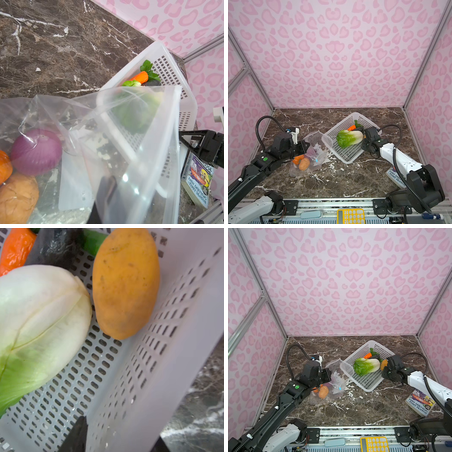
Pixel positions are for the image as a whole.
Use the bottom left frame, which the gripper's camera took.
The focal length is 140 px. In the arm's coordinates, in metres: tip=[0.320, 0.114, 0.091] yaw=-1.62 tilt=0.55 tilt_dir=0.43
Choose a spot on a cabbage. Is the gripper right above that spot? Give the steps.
Cabbage: pixel (3, 337)
Where the gripper would land: (111, 424)
Gap right in the picture ≈ -0.069 m
Gap up in the picture ≈ 0.054 m
Picture right, in the arm's axes = (cos(yaw), sin(yaw)) = (cos(-1.62), sin(-1.62)) = (-0.049, -0.999)
Picture up, in the arm's axes = (-sin(yaw), cos(yaw)) = (0.999, -0.049)
Move = gap right × picture right + gap up × picture up = -0.069 × (-0.049, -0.999) + 0.054 × (0.999, -0.049) = (0.057, 0.066) m
New position = tip + move = (0.320, 0.114) + (0.057, 0.066) = (0.377, 0.180) m
Length of the move = √(0.057² + 0.066²) = 0.087 m
Lined up (within 0.02 m)? 0.087 ≥ 0.02, so no
